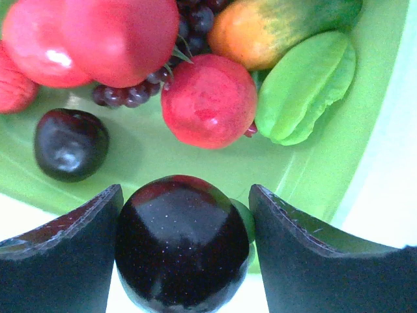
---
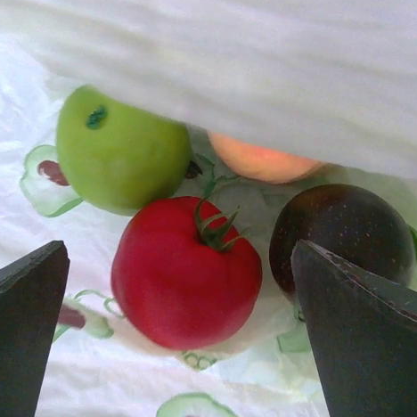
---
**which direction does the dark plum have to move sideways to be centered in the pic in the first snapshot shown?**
Right

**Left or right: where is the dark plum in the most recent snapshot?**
Right

